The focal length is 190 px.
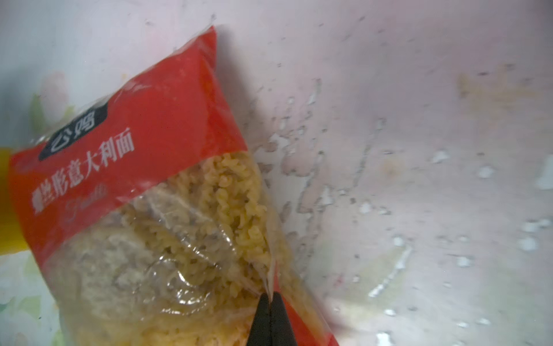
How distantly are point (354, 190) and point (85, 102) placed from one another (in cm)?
23.1

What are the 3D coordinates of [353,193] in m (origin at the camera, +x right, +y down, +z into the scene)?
(0.053, 0.003, 0.121)

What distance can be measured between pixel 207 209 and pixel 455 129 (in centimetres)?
14.6

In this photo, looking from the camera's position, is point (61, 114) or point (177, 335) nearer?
point (177, 335)

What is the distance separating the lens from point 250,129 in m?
0.136

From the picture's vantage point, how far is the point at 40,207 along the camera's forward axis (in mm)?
125

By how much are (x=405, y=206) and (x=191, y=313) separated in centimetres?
13.7

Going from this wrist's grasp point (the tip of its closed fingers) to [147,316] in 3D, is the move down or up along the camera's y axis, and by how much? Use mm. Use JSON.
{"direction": "down", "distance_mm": 19}

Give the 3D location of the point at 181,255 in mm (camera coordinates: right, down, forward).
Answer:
(-50, 36, 110)

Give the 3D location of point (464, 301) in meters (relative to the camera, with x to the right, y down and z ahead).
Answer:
(0.110, 0.059, 0.109)

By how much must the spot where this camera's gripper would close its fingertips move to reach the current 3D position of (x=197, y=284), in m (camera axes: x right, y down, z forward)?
(-0.040, 0.000, 0.016)

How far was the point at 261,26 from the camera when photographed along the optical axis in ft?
0.440

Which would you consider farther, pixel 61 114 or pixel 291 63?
pixel 61 114

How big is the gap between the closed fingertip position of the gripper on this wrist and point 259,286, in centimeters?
1.3

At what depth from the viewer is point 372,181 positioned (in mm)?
119

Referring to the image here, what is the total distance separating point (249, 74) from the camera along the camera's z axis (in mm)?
136

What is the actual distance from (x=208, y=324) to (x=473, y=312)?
148 mm

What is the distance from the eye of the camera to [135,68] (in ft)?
0.518

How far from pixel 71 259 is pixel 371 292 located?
184 millimetres

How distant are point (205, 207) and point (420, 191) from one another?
0.124 m

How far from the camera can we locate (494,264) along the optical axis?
0.105 metres

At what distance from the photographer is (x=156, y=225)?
0.368ft

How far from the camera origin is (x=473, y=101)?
0.107 m

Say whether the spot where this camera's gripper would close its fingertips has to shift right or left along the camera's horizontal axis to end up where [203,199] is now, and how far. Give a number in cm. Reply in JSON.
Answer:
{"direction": "left", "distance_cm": 3.6}

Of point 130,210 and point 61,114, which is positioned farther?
point 61,114
